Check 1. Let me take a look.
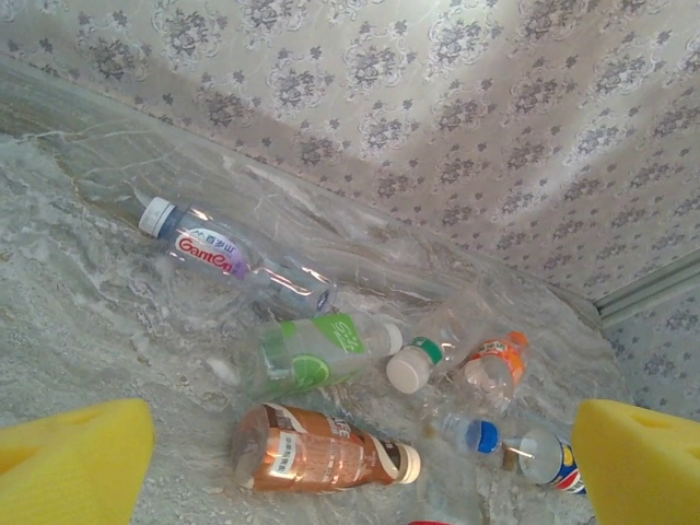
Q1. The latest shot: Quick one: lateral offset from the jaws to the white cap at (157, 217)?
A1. Left: 170 millimeters.

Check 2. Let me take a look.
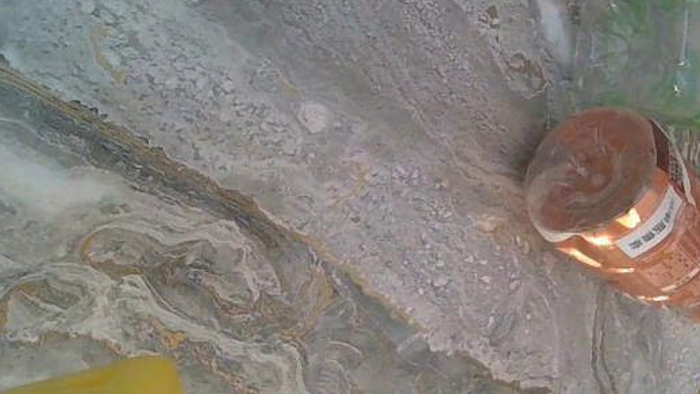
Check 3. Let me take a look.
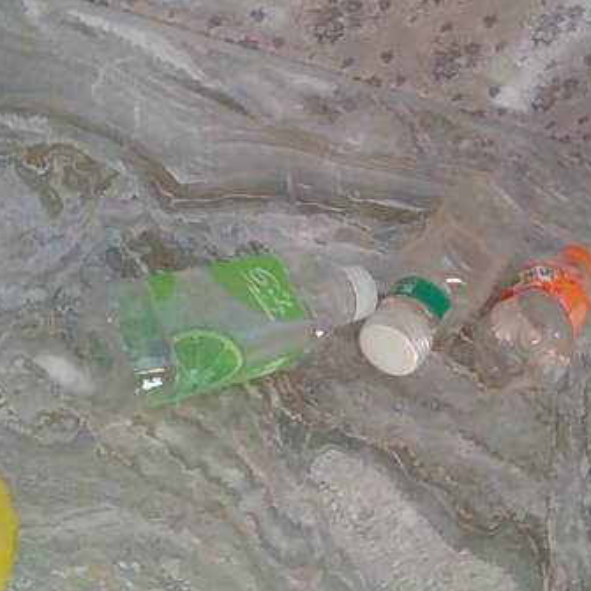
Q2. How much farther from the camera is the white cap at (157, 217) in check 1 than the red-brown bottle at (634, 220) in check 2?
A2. 182 millimeters.

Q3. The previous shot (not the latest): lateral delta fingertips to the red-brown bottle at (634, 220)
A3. Right: 65 millimeters.

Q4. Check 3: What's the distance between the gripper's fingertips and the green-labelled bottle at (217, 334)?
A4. 234 millimeters.

